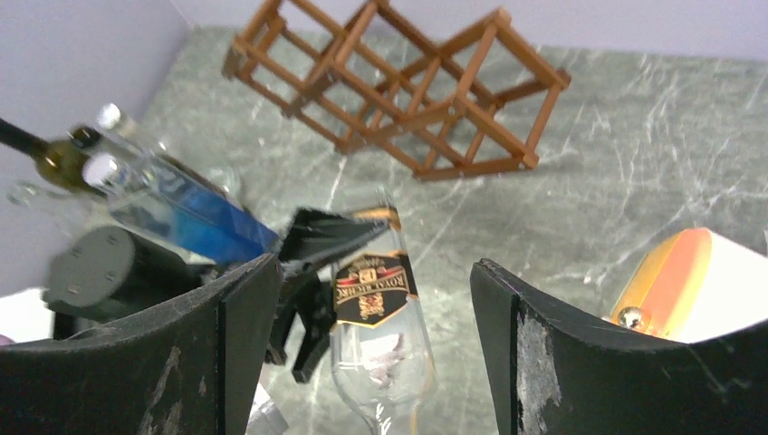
Input: Range to the wine bottle located at (382, 362)? Answer in centimetres. Roughly is fine. Answer in a sentence.
Output: From the viewpoint of this photo, the wine bottle located at (382, 362) is 25 centimeters away.
